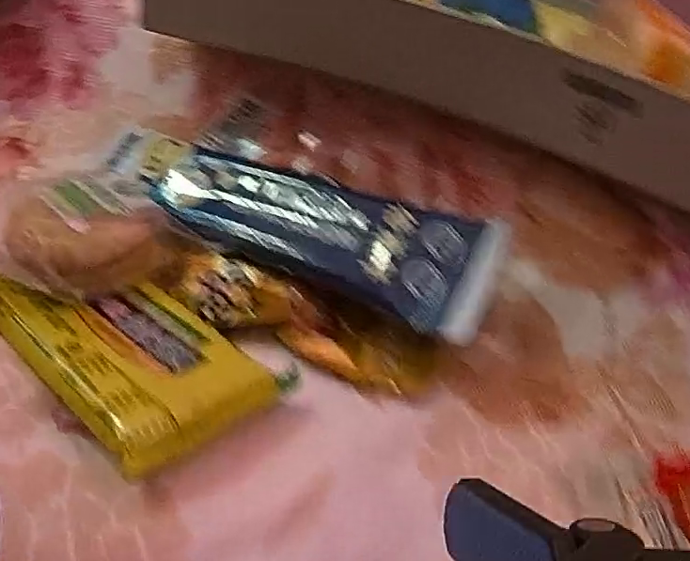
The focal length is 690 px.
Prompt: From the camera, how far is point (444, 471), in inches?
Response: approx. 7.8 in

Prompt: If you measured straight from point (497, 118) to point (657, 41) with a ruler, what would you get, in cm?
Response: approx. 6.9 cm

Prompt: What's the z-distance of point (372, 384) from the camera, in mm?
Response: approx. 216 mm

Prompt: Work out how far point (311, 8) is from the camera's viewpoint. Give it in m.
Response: approx. 0.232 m

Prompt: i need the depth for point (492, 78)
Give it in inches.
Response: approx. 8.6 in

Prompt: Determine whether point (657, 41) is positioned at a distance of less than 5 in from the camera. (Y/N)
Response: N

